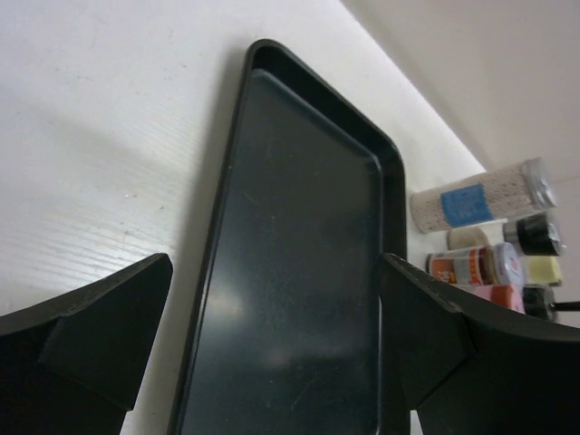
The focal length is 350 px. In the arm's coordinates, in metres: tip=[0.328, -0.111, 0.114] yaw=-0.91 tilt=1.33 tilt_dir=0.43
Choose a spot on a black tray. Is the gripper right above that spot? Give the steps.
Black tray: pixel (286, 357)
Where the gripper would land: (163, 290)
Gap right in the picture ~ 0.107 m
Gap up in the picture ~ -0.039 m
Picture right, in the arm's axes = (cos(yaw), sin(yaw)) = (cos(-0.91), sin(-0.91)) = (0.614, -0.790)
Picture up, in the arm's axes = (-sin(yaw), cos(yaw)) = (0.790, 0.614)
Move = gap right * picture right + gap up * picture up = 0.107 * (0.614, -0.790) + (-0.039) * (0.790, 0.614) = (0.035, -0.108) m
New position = tip + move = (0.328, -0.111) + (0.035, -0.108) = (0.363, -0.219) m
Distance to move = sqrt(0.035**2 + (-0.108)**2) = 0.114 m
Lined up (within 0.02 m)? 0.114 >= 0.02, so no
